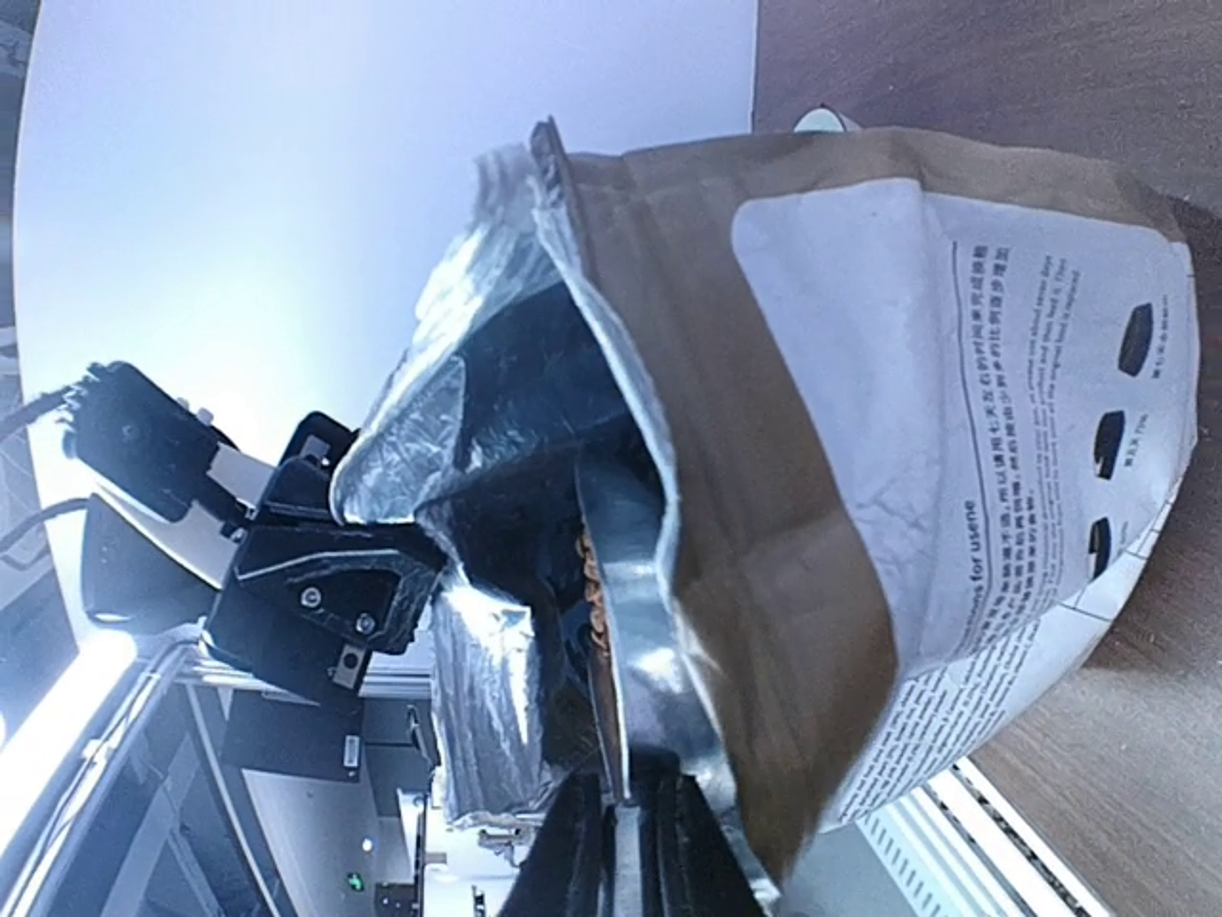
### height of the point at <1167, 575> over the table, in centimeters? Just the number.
0

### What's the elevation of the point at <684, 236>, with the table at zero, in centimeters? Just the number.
25

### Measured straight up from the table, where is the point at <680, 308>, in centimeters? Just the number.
25

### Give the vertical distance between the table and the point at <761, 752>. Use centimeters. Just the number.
24

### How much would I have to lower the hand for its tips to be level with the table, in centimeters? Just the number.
25

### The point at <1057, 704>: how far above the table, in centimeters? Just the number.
0

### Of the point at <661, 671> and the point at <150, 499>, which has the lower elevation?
point at <661, 671>

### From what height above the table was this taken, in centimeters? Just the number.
27

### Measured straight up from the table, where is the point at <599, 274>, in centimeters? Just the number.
26

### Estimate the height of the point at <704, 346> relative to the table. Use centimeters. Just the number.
24

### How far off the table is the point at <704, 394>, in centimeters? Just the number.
25

